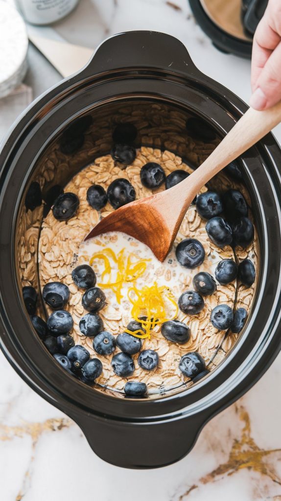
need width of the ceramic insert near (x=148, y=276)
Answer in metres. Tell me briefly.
My estimate is 0.158 m.
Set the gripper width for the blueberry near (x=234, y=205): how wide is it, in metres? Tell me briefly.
Just about 0.019 m.
